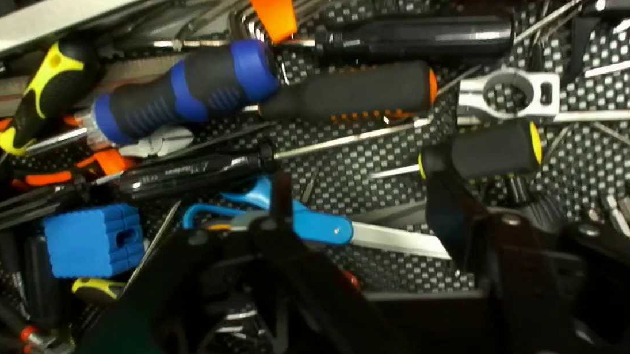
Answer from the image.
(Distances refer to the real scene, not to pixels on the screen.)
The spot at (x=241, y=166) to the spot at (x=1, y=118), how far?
~8.7 inches

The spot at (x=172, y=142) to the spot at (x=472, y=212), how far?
~9.4 inches

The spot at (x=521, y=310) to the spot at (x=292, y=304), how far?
~1.7 inches

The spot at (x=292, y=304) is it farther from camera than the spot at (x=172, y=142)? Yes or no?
no

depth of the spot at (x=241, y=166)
~11.7 inches

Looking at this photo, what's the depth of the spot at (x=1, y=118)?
~13.8 inches

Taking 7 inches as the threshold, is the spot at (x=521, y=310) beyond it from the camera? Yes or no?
no

